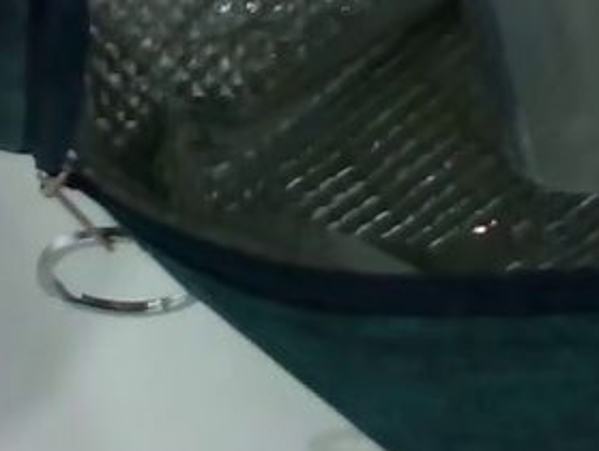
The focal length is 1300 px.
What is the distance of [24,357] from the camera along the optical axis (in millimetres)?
303

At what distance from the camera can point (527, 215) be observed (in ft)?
0.81

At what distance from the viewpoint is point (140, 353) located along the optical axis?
0.966 ft

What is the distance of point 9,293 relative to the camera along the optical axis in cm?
31.0

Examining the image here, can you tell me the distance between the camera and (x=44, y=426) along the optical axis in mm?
295

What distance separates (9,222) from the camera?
31.7 cm

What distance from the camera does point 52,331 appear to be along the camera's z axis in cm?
30.3

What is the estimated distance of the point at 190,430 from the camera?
28.4 cm

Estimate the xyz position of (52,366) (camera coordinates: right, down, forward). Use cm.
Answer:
(-5.6, 3.2, 30.0)

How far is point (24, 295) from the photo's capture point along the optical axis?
308 millimetres
